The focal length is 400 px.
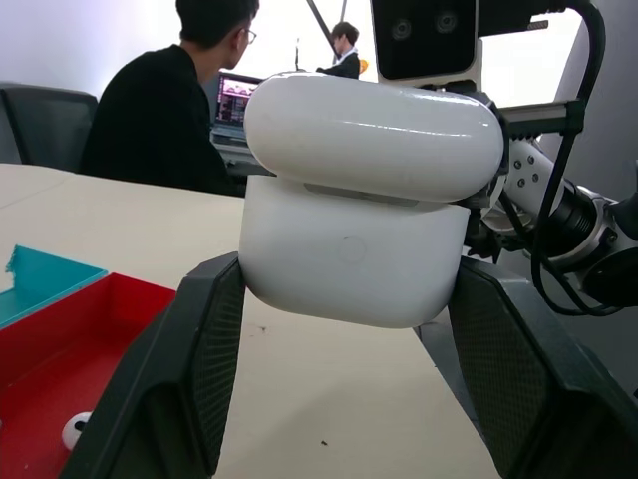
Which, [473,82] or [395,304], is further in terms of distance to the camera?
[473,82]

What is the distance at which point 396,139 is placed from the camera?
0.245ft

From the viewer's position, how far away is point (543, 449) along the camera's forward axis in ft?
0.202

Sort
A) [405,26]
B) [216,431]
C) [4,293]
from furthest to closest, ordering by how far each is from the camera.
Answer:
1. [4,293]
2. [405,26]
3. [216,431]

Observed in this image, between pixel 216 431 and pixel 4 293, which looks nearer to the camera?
pixel 216 431

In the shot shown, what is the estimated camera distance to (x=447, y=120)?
7.5 centimetres

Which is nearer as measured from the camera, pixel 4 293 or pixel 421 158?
pixel 421 158

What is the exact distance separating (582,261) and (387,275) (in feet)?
0.864

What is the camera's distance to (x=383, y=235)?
3.33 inches

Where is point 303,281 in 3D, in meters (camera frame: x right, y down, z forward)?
(-0.003, 0.009, 0.088)

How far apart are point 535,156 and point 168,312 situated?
25.8 centimetres

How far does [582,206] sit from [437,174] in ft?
0.818

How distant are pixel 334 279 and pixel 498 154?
43 millimetres

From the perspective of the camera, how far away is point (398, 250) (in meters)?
0.085

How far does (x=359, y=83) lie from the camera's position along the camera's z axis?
0.255 feet

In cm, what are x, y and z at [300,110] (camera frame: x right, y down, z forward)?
(-0.3, -2.5, 7.5)

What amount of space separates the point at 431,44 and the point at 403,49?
0.44 inches

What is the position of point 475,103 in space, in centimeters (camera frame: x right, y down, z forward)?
(3.2, -2.8, 7.9)

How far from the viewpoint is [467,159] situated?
0.076 metres

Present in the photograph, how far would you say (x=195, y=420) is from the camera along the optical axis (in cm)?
6.3

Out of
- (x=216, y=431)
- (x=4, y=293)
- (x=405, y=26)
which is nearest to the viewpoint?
(x=216, y=431)

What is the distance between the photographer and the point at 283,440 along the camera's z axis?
0.232m

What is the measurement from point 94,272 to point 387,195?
0.278 meters
